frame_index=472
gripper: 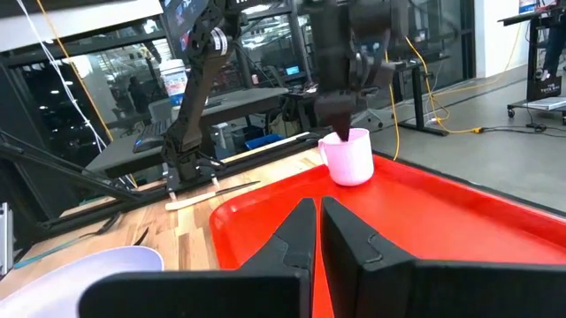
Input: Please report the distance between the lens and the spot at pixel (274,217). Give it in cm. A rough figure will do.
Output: roughly 50 cm
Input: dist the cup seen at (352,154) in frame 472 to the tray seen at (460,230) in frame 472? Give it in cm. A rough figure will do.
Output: roughly 21 cm
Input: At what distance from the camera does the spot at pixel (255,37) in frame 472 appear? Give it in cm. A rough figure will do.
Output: roughly 399 cm
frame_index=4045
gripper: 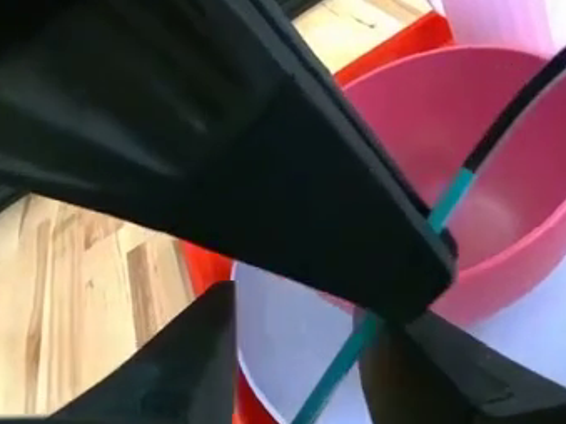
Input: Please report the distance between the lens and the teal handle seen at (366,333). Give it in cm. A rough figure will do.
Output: roughly 9 cm
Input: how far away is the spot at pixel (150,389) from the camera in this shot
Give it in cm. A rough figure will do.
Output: roughly 6 cm
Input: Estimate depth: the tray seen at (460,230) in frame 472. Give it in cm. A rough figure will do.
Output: roughly 36 cm
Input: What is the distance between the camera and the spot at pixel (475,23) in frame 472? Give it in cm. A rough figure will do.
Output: roughly 470 cm
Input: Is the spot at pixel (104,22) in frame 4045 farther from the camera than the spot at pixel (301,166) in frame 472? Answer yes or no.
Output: no
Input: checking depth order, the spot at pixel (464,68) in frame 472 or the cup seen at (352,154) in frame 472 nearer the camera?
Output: the cup seen at (352,154) in frame 472
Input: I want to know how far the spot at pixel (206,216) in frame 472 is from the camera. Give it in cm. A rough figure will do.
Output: roughly 58 cm
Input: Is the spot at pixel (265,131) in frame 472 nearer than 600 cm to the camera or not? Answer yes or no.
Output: yes
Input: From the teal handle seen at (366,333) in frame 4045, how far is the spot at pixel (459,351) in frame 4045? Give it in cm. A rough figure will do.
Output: roughly 2 cm
